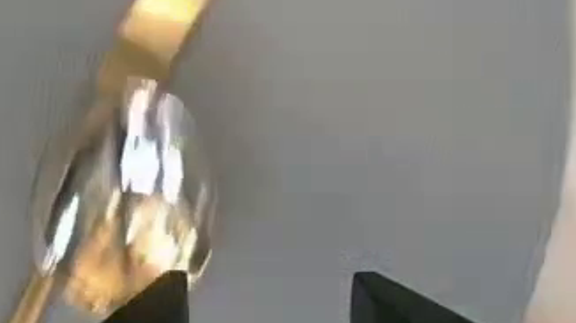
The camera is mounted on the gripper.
Operator: What's the as-the-crow-flies distance from the point at (166, 260) to the gold spoon at (129, 193)? Report lengths in millimeters.
Robot: 19 mm
Operator: Determine whether the point at (76, 237) or the point at (522, 237) is closer to the camera.
(1) the point at (522, 237) (2) the point at (76, 237)
Robot: (2)
Operator: how about the point at (144, 165), is it farther than 70 mm from the camera
(1) No (2) Yes
Robot: (2)
Operator: Depth to the point at (122, 200), please.
(1) 59 mm (2) 90 mm (3) 135 mm (4) 205 mm
Robot: (3)
